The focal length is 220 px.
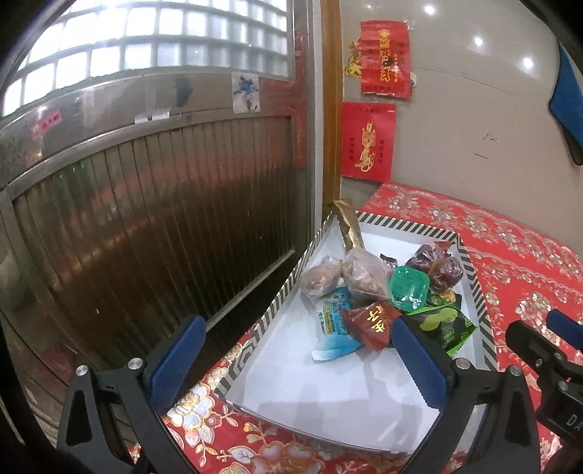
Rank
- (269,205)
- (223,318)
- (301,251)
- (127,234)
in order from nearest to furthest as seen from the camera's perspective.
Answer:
(127,234)
(223,318)
(269,205)
(301,251)

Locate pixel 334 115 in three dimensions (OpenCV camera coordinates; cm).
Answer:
(11.7, -42.0, 59.7)

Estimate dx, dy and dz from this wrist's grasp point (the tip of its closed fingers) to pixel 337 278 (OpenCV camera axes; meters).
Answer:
(0.039, -0.009, 0.078)

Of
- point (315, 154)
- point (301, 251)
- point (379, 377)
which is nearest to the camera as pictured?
point (379, 377)

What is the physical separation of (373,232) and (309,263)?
0.469ft

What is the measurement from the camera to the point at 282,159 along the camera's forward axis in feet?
1.755

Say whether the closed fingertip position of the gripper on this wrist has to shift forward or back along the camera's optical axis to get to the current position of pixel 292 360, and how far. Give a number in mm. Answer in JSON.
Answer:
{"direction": "forward", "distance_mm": 57}

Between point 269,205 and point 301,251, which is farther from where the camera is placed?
point 301,251

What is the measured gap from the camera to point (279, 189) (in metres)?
0.563

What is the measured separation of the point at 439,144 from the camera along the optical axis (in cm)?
51.5

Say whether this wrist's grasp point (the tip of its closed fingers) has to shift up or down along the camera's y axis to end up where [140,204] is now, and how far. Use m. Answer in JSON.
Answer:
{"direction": "up", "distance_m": 0.103}

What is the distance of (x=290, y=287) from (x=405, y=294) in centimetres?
12.2

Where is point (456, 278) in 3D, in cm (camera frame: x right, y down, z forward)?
(18.9, 3.3, 21.6)

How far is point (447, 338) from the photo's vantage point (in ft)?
0.461

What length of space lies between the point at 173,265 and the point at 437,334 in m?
0.392

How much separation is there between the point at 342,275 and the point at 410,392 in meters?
0.131

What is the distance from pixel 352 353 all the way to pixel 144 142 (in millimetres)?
371

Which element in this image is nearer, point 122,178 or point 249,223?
point 122,178

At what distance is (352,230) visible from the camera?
0.294m

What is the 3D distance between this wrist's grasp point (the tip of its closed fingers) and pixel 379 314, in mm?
84

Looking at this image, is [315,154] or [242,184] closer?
[242,184]

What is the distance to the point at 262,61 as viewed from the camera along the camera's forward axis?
359 mm

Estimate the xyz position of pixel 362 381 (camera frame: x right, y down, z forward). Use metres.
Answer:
(0.057, 0.115, 0.165)

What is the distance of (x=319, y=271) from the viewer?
21.0 centimetres

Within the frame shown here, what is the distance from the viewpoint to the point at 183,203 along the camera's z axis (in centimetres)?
33.7

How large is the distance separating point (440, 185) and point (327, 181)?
37.4 cm

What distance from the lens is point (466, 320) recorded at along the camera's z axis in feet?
0.481
